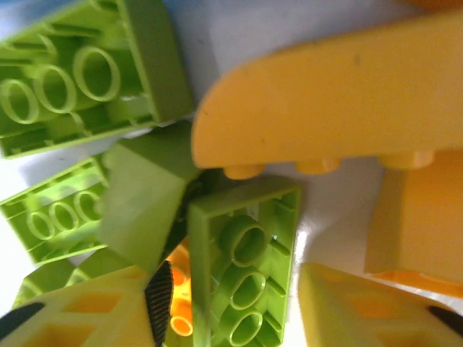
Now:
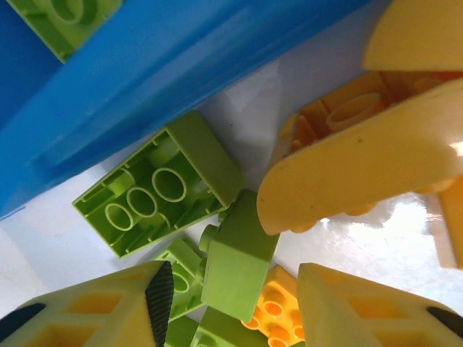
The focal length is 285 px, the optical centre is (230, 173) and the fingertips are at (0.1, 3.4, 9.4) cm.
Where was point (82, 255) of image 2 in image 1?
out of view
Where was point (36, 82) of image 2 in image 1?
out of view
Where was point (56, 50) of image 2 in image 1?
out of view
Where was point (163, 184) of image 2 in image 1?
[89, 72]
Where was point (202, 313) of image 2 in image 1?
[89, 254]
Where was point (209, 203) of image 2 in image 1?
[139, 114]
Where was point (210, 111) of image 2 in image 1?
[183, 17]
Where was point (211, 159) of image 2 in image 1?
[162, 63]
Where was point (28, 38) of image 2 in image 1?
out of view
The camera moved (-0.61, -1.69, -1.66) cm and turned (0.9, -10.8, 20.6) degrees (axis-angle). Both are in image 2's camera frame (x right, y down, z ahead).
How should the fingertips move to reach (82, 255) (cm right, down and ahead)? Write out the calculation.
Match in image 1: out of view, so can't triangulate
Estimated depth ≈ 17.3 cm
Right of the camera = (x − centre x) × depth / focal length = (82 − 230) × 17.3 / 285 = -9.0 cm
Down from the camera = (y − centre y) × depth / focal length = (255 − 173) × 17.3 / 285 = 5.0 cm
Offset = (right, down, depth) − fingertips = (-9.0, 5.0, 17.3) − (0.1, 3.4, 9.4) = (-9.1, 1.6, 7.9) cm
Between the fingers? no
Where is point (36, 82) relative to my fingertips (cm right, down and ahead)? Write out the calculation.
Match in image 1: out of view, so can't triangulate
Estimated depth ≈ 9.4 cm
Right of the camera = (x − centre x) × depth / focal length = (36 − 230) × 9.4 / 285 = -6.4 cm
Down from the camera = (y − centre y) × depth / focal length = (82 − 173) × 9.4 / 285 = -3.0 cm
Offset = (right, down, depth) − fingertips = (-6.4, -3.0, 9.4) − (0.1, 3.4, 9.4) = (-6.5, -6.4, 0.0) cm
Between the fingers? no
